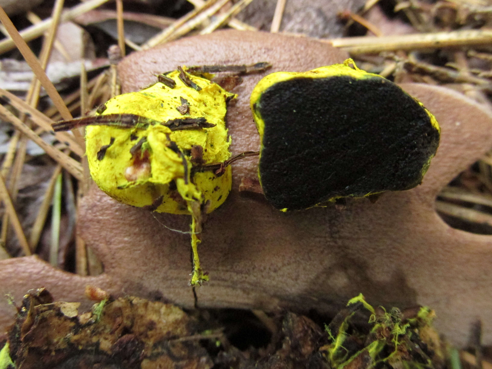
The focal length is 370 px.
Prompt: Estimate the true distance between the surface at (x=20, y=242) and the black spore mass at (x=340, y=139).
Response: about 6 cm

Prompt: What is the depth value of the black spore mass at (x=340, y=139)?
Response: about 5 cm

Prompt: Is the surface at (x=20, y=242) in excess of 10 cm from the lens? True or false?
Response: false

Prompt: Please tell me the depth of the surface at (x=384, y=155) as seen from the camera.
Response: about 5 cm

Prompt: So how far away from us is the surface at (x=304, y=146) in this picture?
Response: about 5 cm

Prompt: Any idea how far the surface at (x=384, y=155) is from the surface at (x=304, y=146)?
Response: about 1 cm

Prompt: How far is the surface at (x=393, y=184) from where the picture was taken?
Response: about 5 cm

